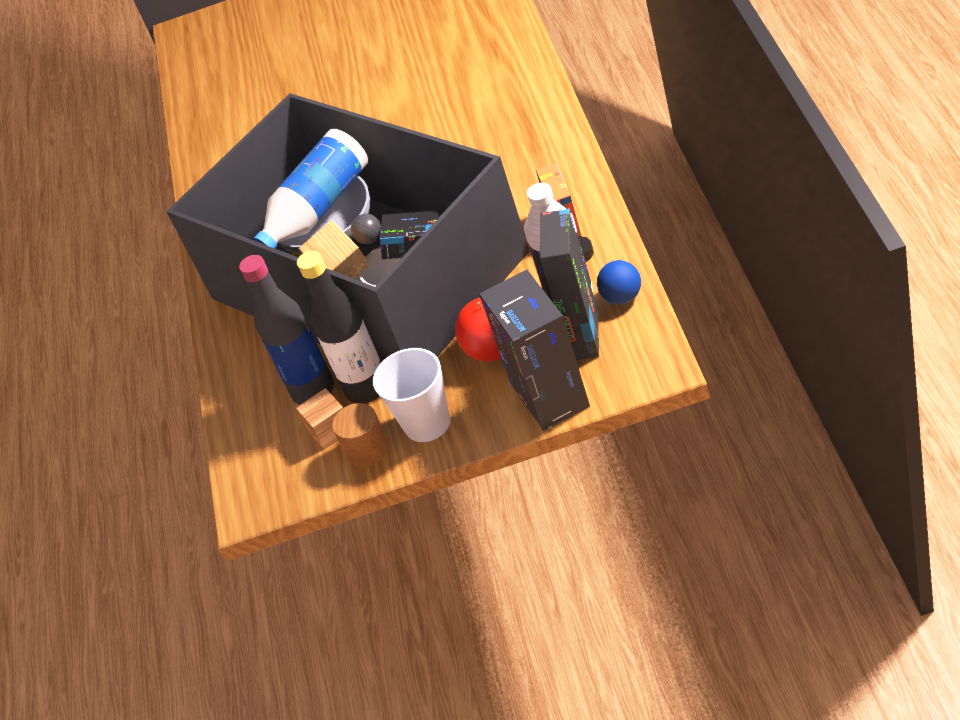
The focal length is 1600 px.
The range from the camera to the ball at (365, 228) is 6.8 feet.
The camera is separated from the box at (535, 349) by 6.1 feet.
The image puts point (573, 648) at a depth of 8.1 feet.
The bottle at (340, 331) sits 6.4 feet from the camera.
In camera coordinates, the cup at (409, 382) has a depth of 6.5 feet.
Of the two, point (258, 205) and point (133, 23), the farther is point (133, 23).
